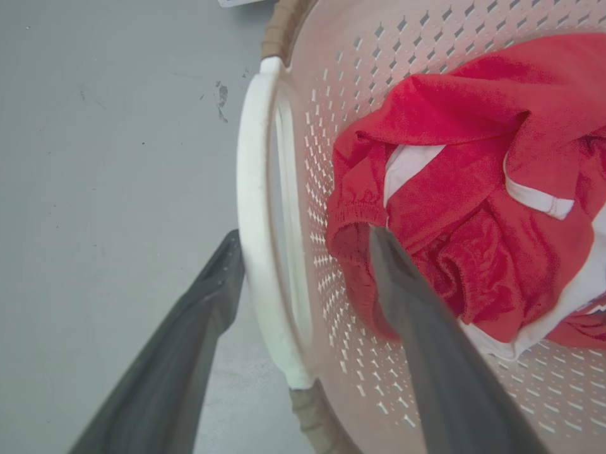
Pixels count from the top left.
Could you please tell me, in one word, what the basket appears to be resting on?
Floor
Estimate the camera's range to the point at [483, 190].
19.6 cm.
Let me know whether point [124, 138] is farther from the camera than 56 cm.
no
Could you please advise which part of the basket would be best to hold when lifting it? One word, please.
Handle
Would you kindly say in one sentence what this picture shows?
A gripper's two dark fingers are positioned around the white handle of a perforated plastic basket that holds red and white clothing.
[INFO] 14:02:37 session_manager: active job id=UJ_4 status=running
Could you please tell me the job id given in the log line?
UJ_4
